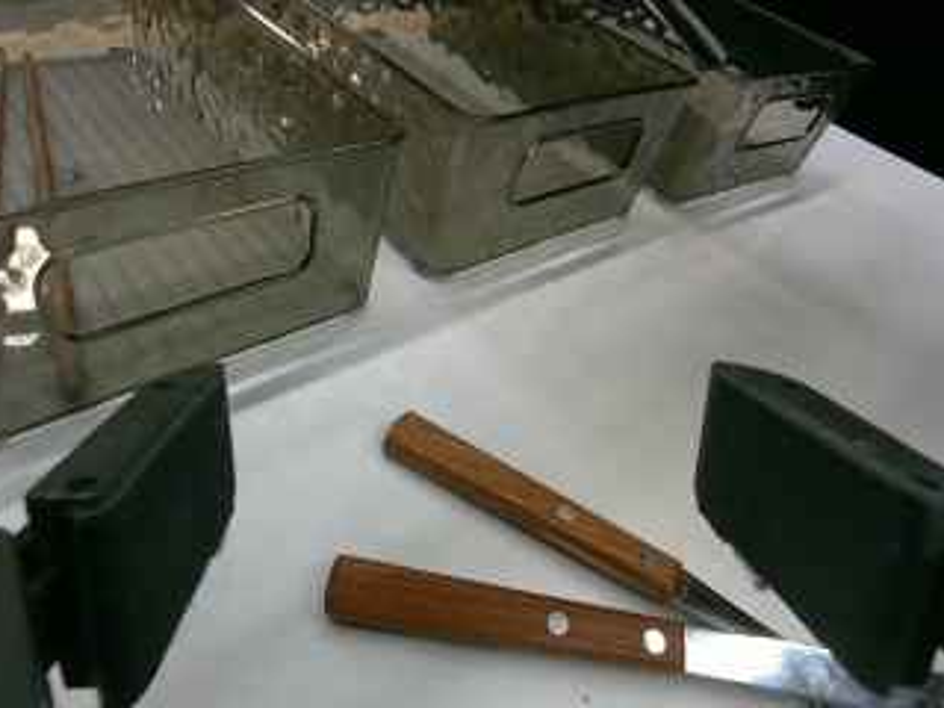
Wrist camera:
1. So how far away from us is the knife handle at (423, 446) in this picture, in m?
approx. 0.207 m
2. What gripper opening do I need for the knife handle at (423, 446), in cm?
approx. 1.5 cm
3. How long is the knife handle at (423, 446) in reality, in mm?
approx. 98 mm
